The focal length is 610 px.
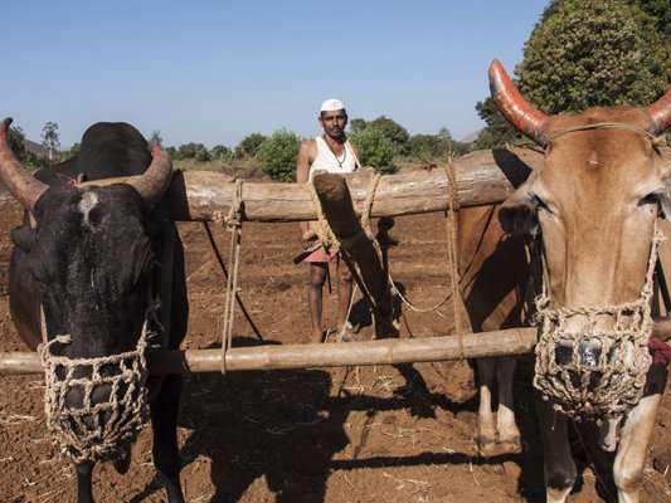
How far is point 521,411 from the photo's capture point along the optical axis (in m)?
5.22

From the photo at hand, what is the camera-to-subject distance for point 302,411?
530 centimetres

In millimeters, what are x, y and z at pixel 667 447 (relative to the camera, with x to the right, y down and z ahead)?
(2386, 1408, 4473)

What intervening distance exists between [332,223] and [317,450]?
2.22m

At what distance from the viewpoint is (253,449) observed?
4657 mm

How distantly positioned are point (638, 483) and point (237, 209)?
2.54 meters

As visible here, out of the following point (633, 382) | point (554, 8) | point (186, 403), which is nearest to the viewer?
point (633, 382)

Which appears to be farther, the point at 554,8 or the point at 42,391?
the point at 554,8

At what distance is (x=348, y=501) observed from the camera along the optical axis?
4.00 metres

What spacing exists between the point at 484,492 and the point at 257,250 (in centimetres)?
913

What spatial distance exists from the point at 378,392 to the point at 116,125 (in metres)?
3.31

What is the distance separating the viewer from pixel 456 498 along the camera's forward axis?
13.1 feet

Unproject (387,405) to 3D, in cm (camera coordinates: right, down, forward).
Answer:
(45, 135, 534)

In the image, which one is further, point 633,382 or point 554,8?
point 554,8

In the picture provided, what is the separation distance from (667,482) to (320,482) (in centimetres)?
229

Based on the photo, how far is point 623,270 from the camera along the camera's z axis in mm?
2491

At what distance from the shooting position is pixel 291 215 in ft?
10.6

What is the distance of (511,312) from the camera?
159 inches

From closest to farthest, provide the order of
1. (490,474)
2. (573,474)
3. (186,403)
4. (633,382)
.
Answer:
(633,382) → (573,474) → (490,474) → (186,403)

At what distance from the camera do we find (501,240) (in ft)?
13.4

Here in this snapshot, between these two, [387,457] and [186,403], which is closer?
[387,457]

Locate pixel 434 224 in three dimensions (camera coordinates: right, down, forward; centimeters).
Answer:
(259, -71, 1600)

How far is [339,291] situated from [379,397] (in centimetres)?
139
